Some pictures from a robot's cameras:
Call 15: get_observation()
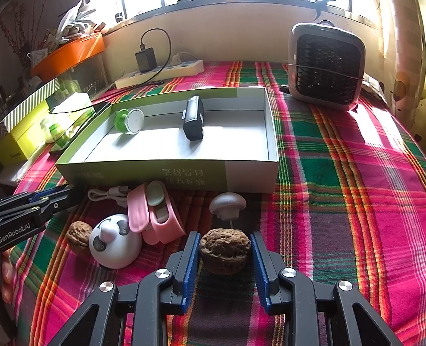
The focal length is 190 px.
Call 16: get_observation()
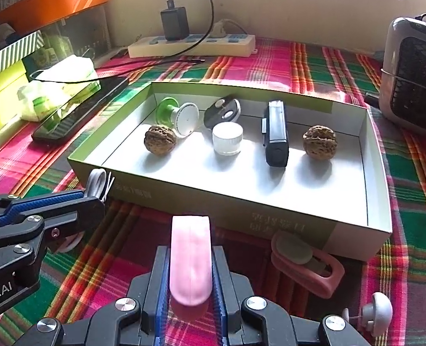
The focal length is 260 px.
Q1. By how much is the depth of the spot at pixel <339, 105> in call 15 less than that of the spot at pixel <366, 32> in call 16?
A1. 0.190 m.

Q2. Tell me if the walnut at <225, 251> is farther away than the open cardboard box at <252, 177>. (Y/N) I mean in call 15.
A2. N.

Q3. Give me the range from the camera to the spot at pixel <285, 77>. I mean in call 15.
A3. About 0.359 m.

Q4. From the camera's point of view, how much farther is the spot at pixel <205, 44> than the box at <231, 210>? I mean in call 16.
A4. About 0.270 m.

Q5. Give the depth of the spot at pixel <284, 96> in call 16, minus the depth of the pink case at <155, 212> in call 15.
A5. 0.116 m.

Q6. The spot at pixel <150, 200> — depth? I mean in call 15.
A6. About 0.130 m.

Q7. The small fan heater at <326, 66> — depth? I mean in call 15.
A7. About 0.196 m.

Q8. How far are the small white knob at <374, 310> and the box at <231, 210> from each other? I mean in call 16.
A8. About 0.105 m.

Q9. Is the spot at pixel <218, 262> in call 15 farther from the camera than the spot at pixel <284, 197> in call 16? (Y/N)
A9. N.

